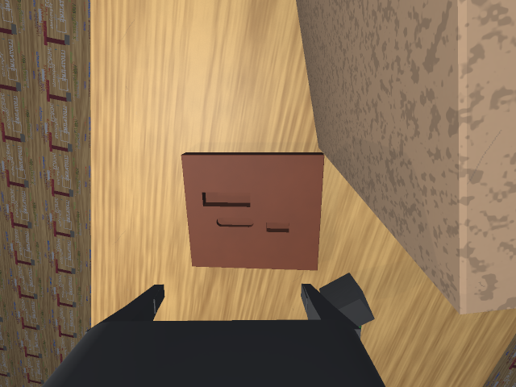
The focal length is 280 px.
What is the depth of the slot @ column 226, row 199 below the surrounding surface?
approximately 0.5 inches
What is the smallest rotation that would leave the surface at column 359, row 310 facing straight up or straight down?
approximately 0 deg
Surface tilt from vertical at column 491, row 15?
approximately 90 deg
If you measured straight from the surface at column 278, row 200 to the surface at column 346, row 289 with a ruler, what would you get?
approximately 4.7 inches
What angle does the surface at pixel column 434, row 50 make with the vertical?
approximately 0 deg
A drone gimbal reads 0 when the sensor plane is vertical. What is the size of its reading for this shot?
approximately 71 deg
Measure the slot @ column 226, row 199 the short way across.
approximately 0.6 inches
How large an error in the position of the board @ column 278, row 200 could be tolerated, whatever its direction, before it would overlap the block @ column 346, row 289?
approximately 1.2 inches
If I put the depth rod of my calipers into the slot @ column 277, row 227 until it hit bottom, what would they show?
approximately 0.3 inches
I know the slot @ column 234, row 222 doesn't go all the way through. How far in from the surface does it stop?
approximately 0.2 inches
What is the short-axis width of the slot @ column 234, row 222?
approximately 0.4 inches
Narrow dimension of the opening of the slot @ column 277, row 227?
approximately 0.4 inches
